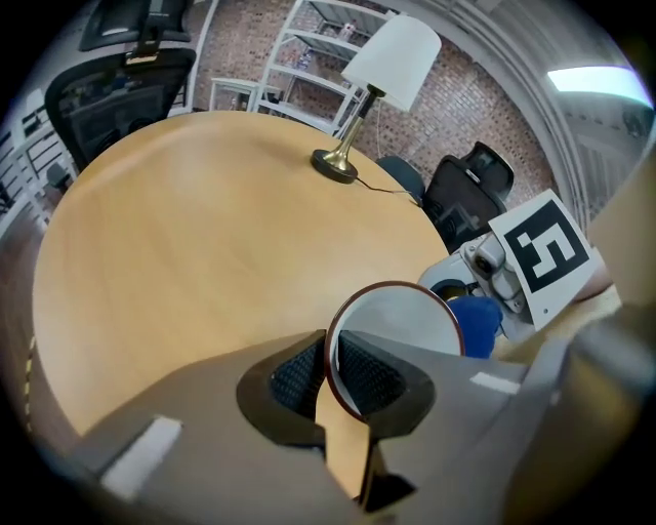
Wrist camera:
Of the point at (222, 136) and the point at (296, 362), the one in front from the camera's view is the point at (296, 362).
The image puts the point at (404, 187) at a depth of 86.5 cm.
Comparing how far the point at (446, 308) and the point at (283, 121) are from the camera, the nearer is the point at (446, 308).
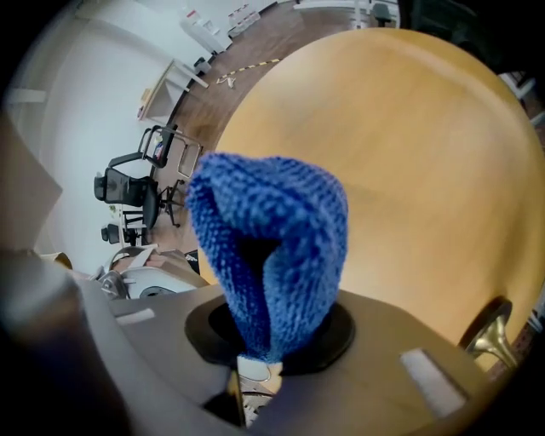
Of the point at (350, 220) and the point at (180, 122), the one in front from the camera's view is the point at (350, 220).
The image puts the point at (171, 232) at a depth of 166.2 cm.
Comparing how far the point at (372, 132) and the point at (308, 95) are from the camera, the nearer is the point at (372, 132).
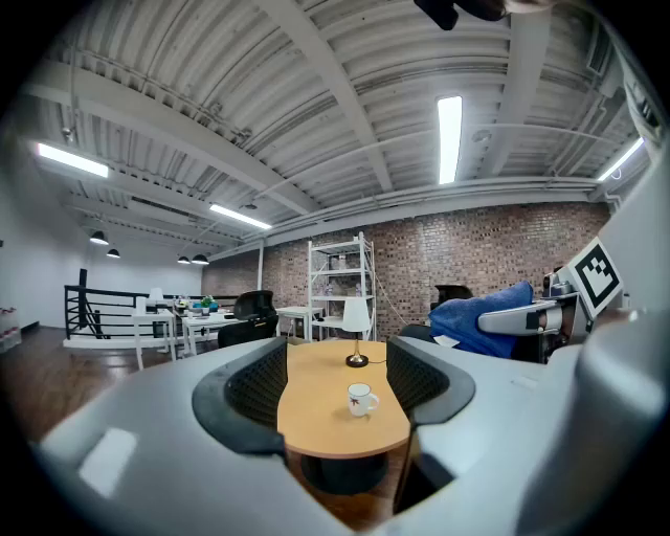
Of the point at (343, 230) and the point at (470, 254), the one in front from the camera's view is the point at (470, 254).
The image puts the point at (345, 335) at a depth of 278.2 cm.
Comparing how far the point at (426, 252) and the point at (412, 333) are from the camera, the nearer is the point at (412, 333).
